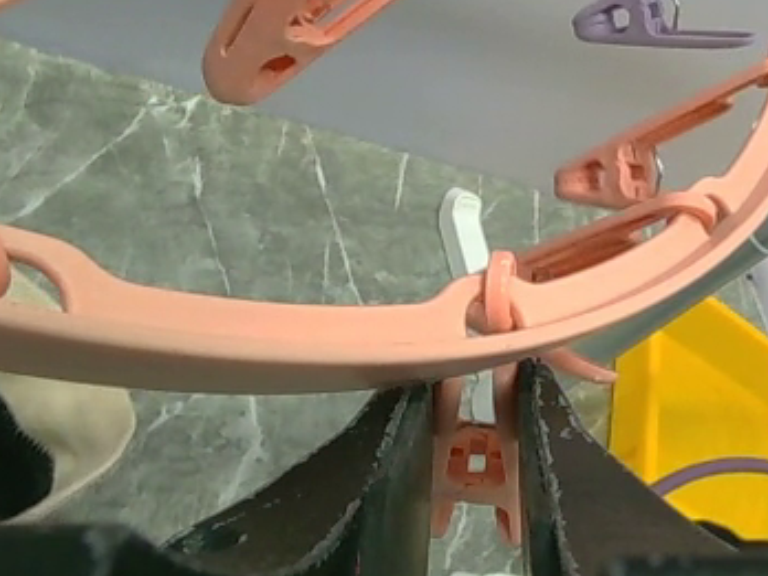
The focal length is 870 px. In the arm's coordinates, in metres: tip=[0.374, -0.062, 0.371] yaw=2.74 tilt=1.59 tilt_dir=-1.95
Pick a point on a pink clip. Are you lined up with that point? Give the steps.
Pink clip: pixel (475, 464)
Where the gripper would land if it went straight down: (481, 377)
Gap right in the image ~ 0.008 m
Gap up in the image ~ -0.009 m
Image right, in the arm's axes = (cos(yaw), sin(yaw)) = (cos(2.74), sin(2.74)) = (-0.920, 0.391)
Image up, in the arm's axes = (-sin(yaw), cos(yaw)) = (-0.391, -0.920)
Move = gap right * image right + gap up * image up = 0.008 * (-0.920, 0.391) + (-0.009) * (-0.391, -0.920) = (-0.004, 0.011) m
Target = tip + move = (0.374, -0.062) + (-0.004, 0.011) = (0.370, -0.051) m
Length of the move = sqrt((-0.004)**2 + 0.011**2) = 0.012 m
Lined up (within 0.02 m)? 0.012 < 0.02, so yes
